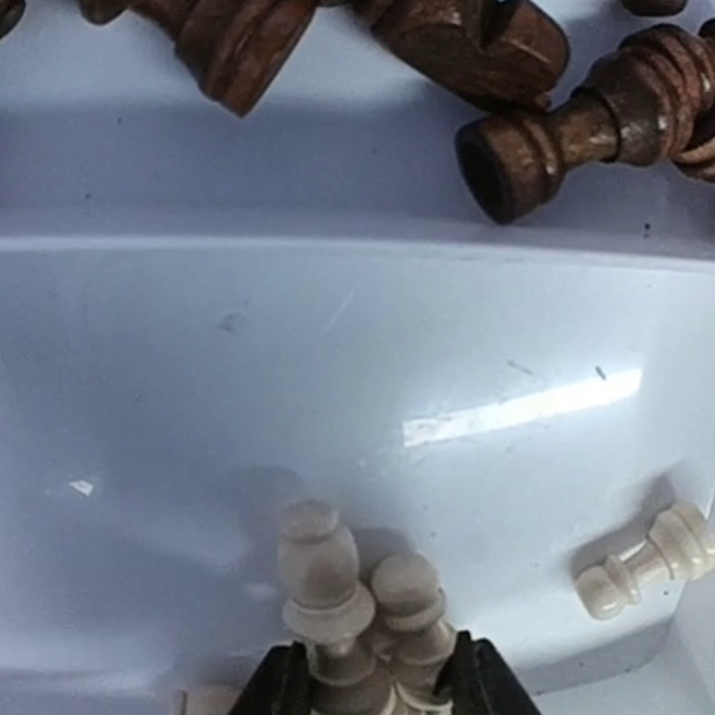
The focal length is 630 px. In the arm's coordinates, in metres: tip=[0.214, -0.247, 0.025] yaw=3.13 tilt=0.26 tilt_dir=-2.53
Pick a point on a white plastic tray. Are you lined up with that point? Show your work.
White plastic tray: at (348, 353)
Where the gripper would land: (382, 669)
Offset right in the picture ≈ -0.001 m
Offset up in the picture ≈ 0.050 m
Picture right, in the arm's axes = (cos(yaw), sin(yaw)) = (cos(3.13), sin(3.13)) = (-1.000, 0.012)
Picture up, in the arm's axes = (-sin(yaw), cos(yaw)) = (-0.012, -1.000)
Move = offset right * picture right + offset up * picture up = -0.001 * (-1.000, 0.012) + 0.050 * (-0.012, -1.000) = (0.000, -0.050) m
New position = tip + move = (0.214, -0.247) + (0.000, -0.050) = (0.214, -0.297) m
Distance to move = sqrt(0.000^2 + (-0.050)^2) = 0.050 m
Lined up (within 0.02 m)? 0.050 >= 0.02, so no
